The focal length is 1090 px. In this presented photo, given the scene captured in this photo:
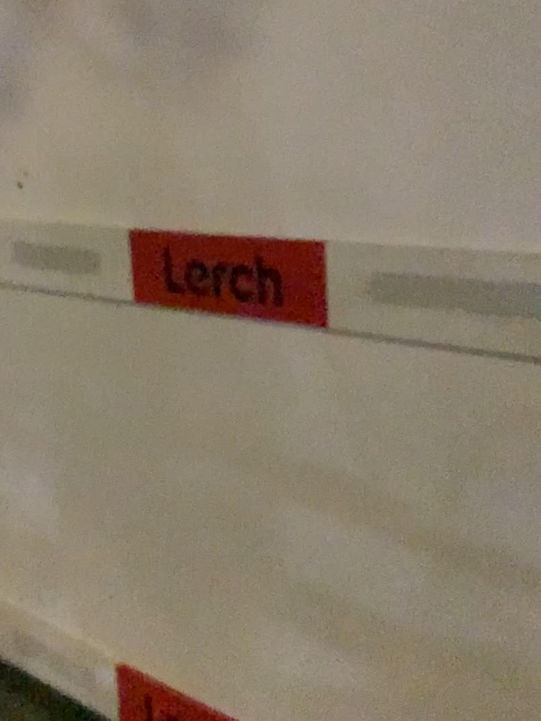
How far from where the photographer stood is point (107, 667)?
250 cm

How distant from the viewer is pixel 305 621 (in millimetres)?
2051

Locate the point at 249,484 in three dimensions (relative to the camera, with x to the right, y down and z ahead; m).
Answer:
(-0.04, 0.23, 2.08)

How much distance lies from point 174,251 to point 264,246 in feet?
0.77

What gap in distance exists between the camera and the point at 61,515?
2.53m

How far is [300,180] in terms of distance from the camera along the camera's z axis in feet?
6.01

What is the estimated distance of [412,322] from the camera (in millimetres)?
1730

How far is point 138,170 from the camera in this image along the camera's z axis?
2.10m

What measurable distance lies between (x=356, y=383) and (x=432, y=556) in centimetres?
31

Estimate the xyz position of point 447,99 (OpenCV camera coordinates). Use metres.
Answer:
(0.26, -0.39, 1.61)

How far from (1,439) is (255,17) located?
51.2 inches

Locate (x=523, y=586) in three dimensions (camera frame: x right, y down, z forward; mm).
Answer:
(384, 342, 1707)

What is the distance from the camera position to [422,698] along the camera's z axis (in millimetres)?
1894

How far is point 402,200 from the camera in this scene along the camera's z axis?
67.1 inches

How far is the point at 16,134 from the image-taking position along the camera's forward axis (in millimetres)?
2347
